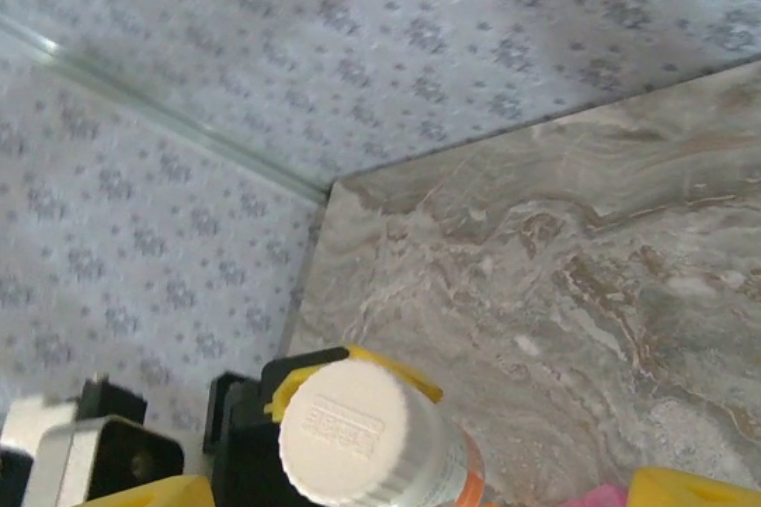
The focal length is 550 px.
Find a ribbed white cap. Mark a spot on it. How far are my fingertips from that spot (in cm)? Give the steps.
Where the fingertips would meet: at (420, 497), depth ~ 9.3 cm
Ribbed white cap: at (364, 437), depth ~ 14.9 cm
Forward = object depth - fingertip depth = 14.9 - 9.3 = 5.6 cm
Right of the fingertips ~ -1.5 cm
Down from the fingertips ~ 0.5 cm
Straight-line distance = sqrt(forward**2 + right**2 + down**2) = sqrt(5.6**2 + (-1.5)**2 + 0.5**2) = 5.8 cm
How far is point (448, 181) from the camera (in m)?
0.698
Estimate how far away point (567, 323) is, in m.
0.506
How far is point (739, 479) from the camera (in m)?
0.370
